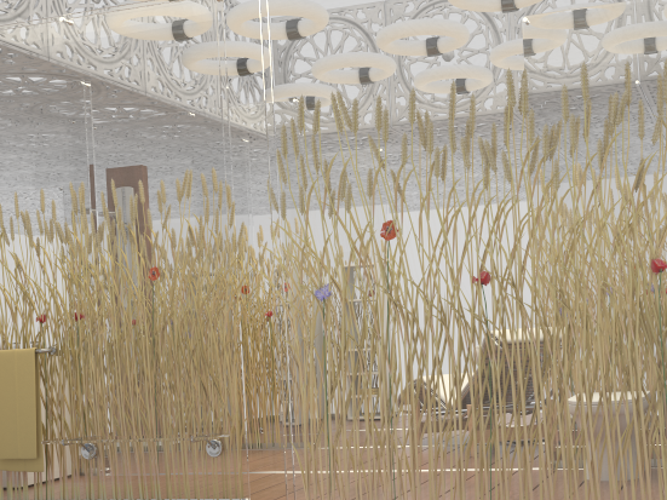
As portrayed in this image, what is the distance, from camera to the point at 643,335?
11.4 ft

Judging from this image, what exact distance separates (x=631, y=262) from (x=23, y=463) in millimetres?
3627

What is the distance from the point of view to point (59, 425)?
574 centimetres

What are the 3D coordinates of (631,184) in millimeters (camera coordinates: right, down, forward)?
(981, -216, 3502)

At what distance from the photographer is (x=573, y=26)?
360 cm

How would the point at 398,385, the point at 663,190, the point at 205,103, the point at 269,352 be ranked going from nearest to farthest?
the point at 663,190
the point at 398,385
the point at 205,103
the point at 269,352

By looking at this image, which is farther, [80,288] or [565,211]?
[80,288]

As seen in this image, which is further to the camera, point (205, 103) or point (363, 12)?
point (205, 103)

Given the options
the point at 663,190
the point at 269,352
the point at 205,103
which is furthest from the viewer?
the point at 269,352

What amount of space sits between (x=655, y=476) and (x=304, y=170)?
1629mm

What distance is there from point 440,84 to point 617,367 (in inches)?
45.3

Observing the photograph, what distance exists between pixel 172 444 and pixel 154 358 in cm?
45

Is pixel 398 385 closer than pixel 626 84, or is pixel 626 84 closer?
pixel 626 84

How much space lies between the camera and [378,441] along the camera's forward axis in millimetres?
3776

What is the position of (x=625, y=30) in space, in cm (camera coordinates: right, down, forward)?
(96, -72, 353)

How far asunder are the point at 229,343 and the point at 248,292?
2.75 meters

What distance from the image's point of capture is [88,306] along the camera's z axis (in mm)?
5703

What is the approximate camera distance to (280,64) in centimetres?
399

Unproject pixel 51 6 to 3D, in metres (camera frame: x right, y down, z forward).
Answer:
(-1.92, -1.65, 7.58)

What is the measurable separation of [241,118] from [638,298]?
518 centimetres

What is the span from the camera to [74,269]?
5747 mm

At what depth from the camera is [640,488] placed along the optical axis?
3436 mm

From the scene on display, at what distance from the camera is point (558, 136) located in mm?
3598
